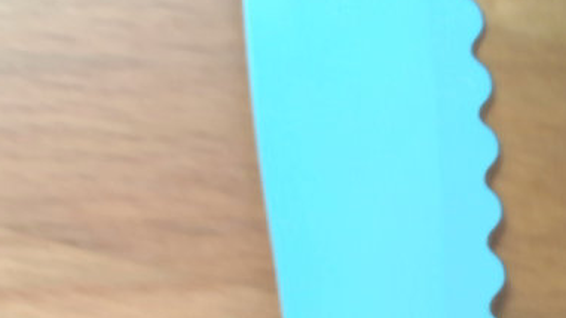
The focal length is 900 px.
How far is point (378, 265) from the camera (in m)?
0.13
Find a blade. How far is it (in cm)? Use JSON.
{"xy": [376, 303], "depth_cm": 13.3}
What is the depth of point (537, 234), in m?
0.14
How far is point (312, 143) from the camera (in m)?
0.13
